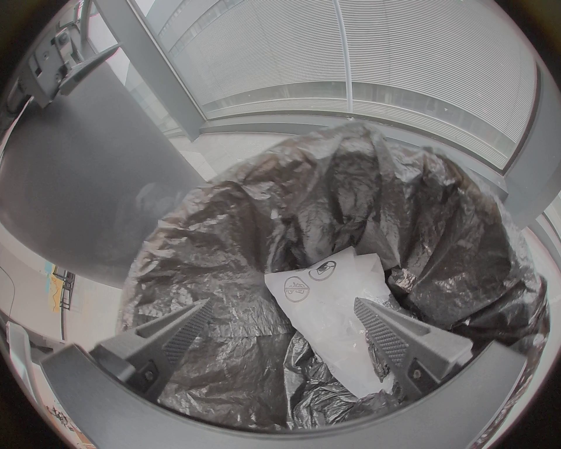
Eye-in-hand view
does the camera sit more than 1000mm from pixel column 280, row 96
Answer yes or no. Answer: No.
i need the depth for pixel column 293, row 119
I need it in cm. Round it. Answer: It's about 47cm away.
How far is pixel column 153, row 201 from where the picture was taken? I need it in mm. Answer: Close to 173mm.
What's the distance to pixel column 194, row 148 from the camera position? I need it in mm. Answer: It's roughly 757mm from the lens.
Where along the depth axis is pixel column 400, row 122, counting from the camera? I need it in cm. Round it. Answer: It's roughly 31cm from the lens.
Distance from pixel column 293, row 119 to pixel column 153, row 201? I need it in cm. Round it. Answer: It's about 51cm.
